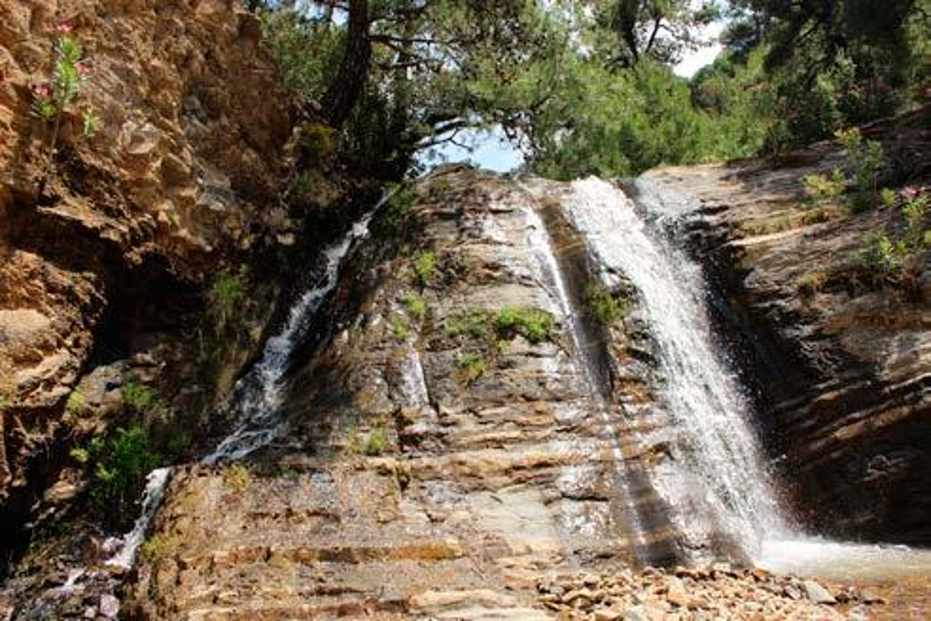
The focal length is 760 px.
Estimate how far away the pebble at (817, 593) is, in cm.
621.9
